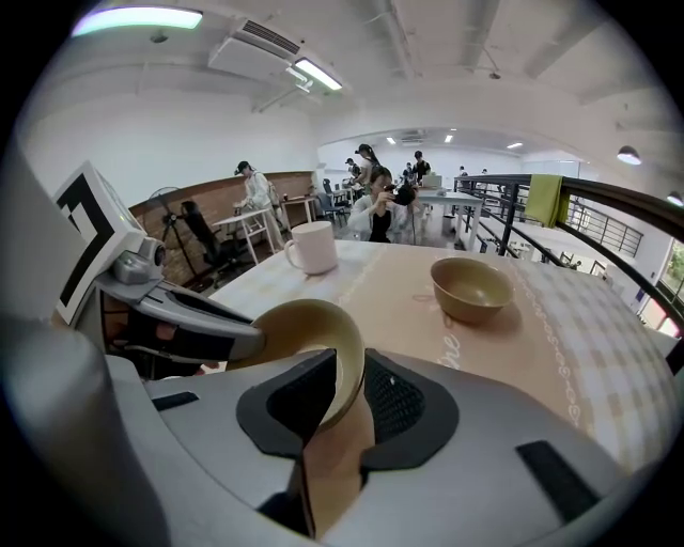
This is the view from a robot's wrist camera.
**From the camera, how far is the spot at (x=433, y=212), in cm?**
~411.0 cm

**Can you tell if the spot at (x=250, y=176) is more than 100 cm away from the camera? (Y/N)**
Y

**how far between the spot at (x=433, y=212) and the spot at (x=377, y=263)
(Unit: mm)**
~4738 mm

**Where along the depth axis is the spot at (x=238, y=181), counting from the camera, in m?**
~2.331 m

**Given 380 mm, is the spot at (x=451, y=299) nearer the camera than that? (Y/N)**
Y

